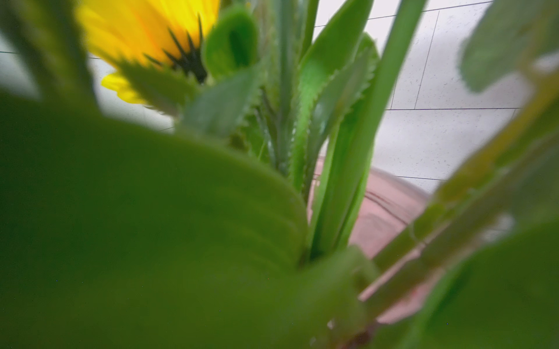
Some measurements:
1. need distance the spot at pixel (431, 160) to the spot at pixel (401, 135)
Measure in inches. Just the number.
3
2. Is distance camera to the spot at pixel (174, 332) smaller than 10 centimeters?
Yes.
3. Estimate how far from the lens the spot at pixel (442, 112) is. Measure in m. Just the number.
0.34
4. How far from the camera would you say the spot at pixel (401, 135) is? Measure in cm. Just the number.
38
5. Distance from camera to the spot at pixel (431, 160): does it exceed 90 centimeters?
No.
